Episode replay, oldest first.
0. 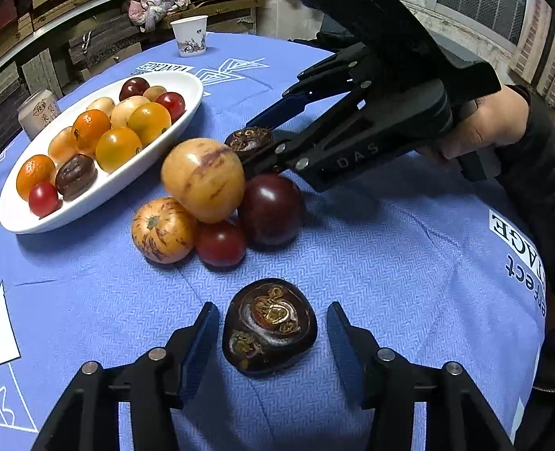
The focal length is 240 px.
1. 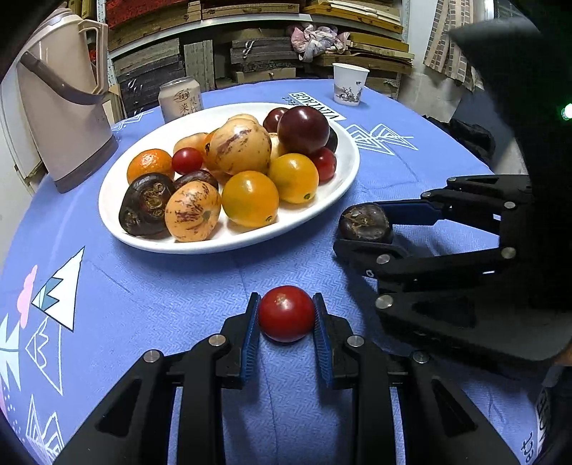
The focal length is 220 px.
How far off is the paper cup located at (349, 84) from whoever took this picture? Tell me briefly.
Close to 32.5 cm.

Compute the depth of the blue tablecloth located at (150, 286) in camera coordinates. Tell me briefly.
Roughly 13.5 cm.

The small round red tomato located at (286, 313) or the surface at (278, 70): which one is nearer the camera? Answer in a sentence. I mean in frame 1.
Pretty sure it's the small round red tomato located at (286, 313).

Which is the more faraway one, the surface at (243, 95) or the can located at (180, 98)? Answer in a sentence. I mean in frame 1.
My answer is the surface at (243, 95).

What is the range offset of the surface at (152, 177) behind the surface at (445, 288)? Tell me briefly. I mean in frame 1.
About 5.2 cm.

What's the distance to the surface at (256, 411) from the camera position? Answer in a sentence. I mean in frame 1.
The camera is 9.2 cm from the surface at (256, 411).

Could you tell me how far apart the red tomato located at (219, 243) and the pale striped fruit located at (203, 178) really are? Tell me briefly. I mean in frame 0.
Somewhere around 4.0 cm.

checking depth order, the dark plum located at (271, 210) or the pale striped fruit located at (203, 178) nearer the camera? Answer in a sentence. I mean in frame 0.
That's the pale striped fruit.

